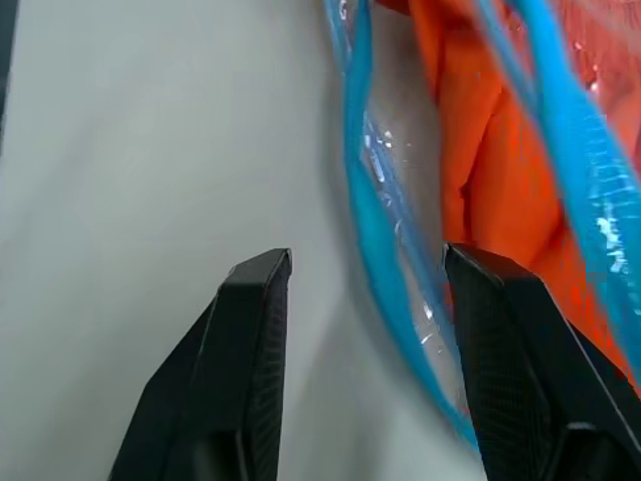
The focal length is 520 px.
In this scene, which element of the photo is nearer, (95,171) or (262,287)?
(262,287)

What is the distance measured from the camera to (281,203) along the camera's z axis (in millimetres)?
161

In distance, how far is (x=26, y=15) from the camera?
17.8cm

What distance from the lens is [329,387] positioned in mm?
137

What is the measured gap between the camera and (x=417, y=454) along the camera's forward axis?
5.14 inches

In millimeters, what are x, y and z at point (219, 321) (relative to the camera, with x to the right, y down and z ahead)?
(-14, 11, 72)

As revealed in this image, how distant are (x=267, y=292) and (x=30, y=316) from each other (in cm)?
8.7

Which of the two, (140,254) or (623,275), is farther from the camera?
(140,254)

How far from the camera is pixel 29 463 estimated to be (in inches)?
4.74

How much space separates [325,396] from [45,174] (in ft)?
0.338

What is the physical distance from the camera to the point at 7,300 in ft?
0.442

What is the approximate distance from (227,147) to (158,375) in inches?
4.38

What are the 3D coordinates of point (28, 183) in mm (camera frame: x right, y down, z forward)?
(-83, -16, 150)

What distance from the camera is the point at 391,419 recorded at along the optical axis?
134 millimetres

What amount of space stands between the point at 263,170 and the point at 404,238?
0.163ft

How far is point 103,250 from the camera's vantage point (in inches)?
5.77

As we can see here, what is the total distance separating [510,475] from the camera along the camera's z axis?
0.229 feet

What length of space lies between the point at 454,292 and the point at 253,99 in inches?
4.34

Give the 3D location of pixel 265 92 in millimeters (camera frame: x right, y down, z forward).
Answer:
(-19, -51, 178)

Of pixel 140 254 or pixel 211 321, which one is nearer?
pixel 211 321

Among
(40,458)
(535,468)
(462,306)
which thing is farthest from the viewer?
(40,458)

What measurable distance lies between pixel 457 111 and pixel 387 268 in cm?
4.7

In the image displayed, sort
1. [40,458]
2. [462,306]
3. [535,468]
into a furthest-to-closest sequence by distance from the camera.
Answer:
[40,458] → [462,306] → [535,468]
